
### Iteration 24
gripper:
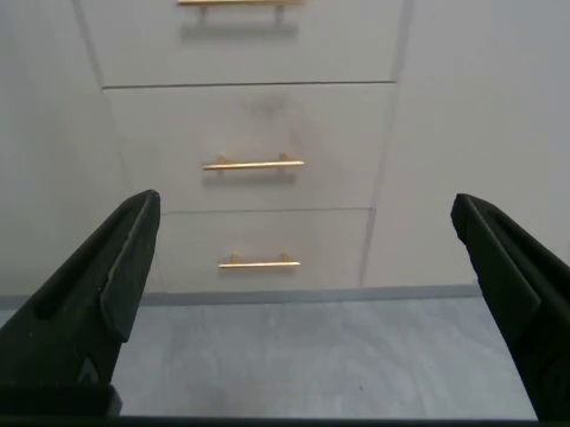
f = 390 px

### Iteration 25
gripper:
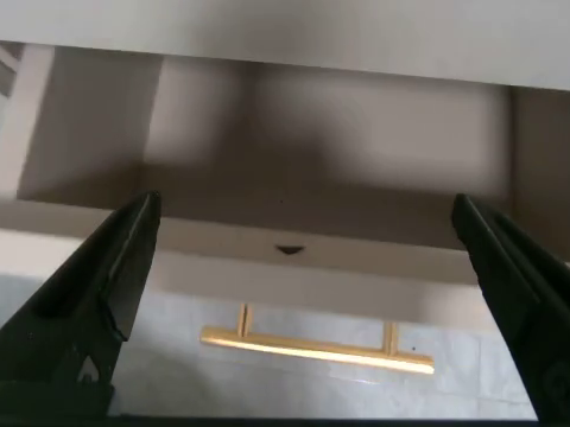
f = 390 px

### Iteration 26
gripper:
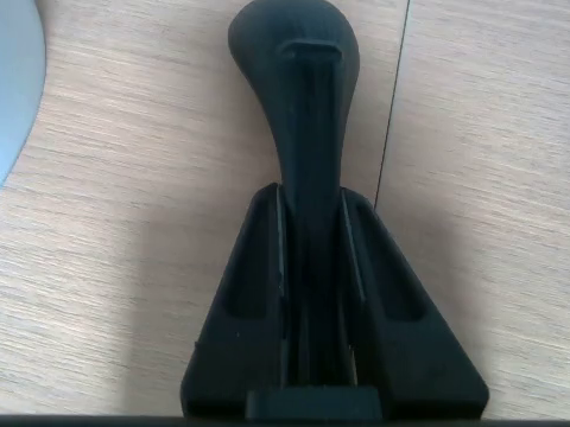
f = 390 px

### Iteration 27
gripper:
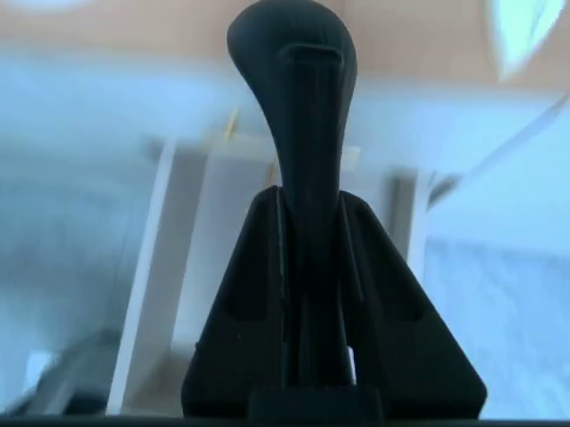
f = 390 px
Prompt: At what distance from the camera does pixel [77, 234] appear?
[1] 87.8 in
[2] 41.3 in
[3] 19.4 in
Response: 2

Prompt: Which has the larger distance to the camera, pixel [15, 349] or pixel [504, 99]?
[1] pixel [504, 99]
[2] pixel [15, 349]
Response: 2

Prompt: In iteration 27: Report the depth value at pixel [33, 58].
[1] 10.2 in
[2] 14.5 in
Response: 1

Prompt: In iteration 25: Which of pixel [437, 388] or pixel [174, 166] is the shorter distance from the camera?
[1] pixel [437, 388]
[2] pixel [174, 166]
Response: 2

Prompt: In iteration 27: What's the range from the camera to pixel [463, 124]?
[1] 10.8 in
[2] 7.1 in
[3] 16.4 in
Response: 1

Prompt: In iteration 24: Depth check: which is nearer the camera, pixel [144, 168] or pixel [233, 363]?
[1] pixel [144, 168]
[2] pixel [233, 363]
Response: 1

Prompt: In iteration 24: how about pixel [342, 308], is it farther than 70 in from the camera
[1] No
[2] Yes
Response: 1

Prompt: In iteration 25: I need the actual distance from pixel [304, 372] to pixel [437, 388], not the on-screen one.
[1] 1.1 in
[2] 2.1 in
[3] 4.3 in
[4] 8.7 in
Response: 4

